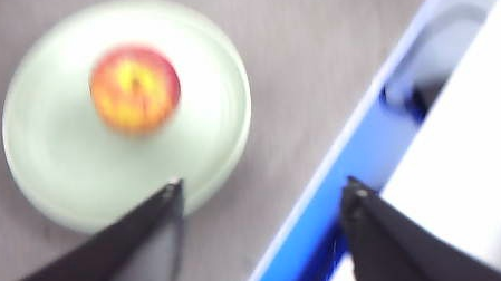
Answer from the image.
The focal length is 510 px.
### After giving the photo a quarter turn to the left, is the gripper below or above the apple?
above

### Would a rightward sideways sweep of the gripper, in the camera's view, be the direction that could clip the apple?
no

